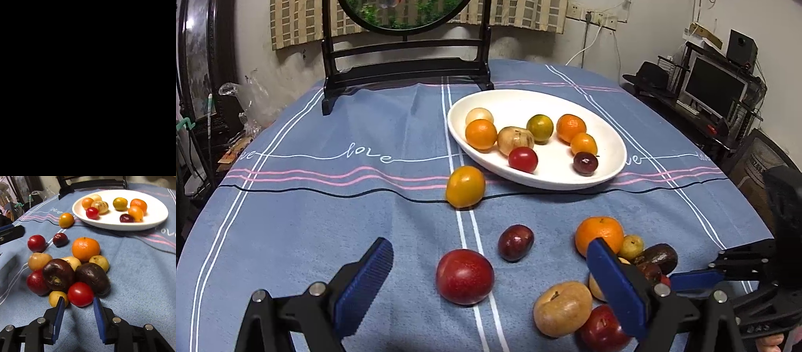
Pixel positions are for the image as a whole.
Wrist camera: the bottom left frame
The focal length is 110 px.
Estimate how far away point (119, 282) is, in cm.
14.1
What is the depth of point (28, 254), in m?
0.24
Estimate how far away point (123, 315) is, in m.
0.11
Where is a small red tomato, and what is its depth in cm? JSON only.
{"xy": [81, 294], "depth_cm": 12.3}
